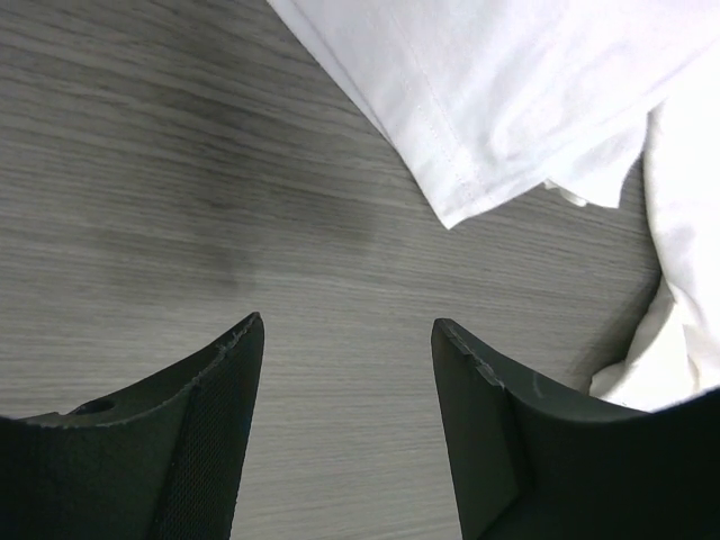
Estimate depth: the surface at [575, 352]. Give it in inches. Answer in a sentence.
The surface at [575, 352] has a depth from the camera of 10.5 in.
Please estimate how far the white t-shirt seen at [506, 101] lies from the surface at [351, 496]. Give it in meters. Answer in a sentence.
The surface at [351, 496] lies at a distance from the white t-shirt seen at [506, 101] of about 0.229 m.
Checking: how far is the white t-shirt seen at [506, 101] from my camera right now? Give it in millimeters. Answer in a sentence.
The estimated depth of the white t-shirt seen at [506, 101] from the camera is 145 mm.
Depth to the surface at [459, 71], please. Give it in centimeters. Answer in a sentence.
The distance from the camera to the surface at [459, 71] is 13.9 cm.
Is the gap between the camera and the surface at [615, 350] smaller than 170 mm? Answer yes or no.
No
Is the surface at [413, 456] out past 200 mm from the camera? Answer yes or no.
Yes
